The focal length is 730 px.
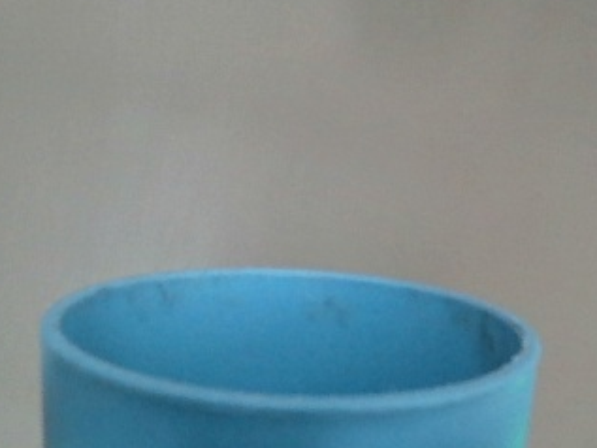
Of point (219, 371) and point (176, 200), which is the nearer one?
point (219, 371)

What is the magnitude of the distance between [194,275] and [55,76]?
12.10 inches

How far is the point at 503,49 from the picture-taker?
408mm

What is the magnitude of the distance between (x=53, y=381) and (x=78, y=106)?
1.125 feet

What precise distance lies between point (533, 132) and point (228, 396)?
37.8 centimetres

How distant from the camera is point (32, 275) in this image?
45.6 cm

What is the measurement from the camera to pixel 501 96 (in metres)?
0.418

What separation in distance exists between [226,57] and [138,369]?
0.978 ft

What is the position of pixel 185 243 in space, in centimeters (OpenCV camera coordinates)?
(-6.8, 1.2, 45.0)

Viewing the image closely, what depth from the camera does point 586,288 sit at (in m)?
0.466

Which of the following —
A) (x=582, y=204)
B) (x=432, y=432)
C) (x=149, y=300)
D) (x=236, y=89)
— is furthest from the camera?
(x=582, y=204)

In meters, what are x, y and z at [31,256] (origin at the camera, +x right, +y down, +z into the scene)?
(-0.161, 0.020, 0.452)

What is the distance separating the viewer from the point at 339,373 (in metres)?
0.148

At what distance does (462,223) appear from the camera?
44.8 centimetres

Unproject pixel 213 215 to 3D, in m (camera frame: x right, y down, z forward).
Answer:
(-0.050, -0.005, 0.443)

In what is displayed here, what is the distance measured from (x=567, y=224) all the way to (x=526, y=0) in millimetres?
141

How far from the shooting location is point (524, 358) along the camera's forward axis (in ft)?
0.394

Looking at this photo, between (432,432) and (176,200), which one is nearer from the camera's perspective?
(432,432)

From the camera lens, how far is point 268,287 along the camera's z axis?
0.481ft

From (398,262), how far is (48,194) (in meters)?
0.215

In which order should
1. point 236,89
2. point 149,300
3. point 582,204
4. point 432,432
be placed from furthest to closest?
point 582,204, point 236,89, point 149,300, point 432,432

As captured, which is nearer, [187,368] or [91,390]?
[91,390]

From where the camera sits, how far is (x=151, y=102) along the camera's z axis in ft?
1.369
